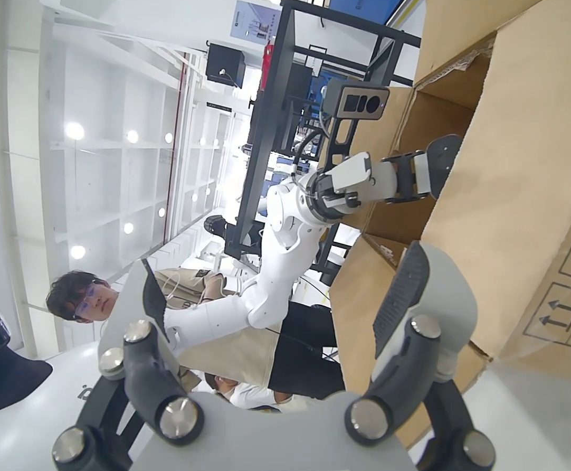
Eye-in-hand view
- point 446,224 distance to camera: 20.6 centimeters
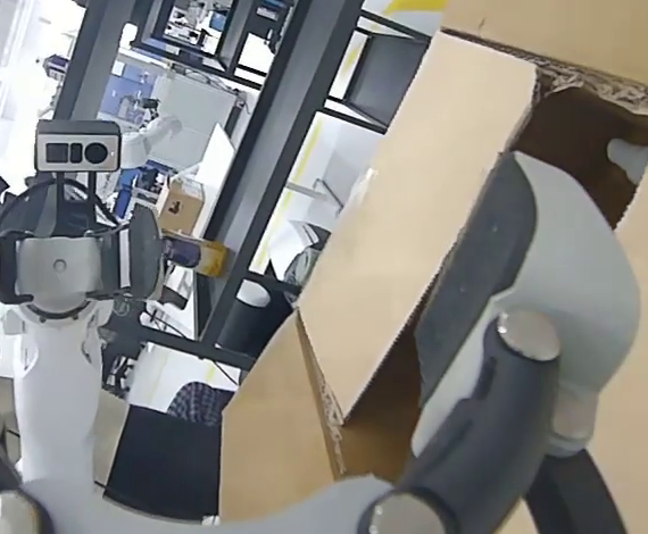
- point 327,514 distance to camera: 7.0 centimeters
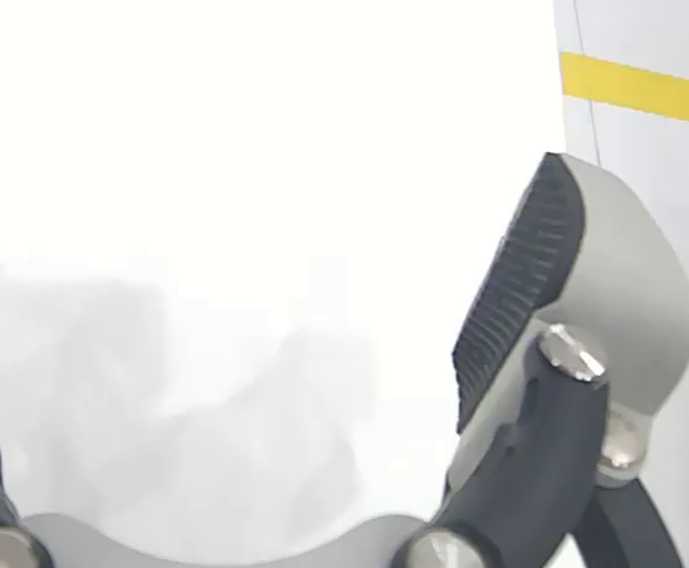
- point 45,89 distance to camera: 20.2 centimeters
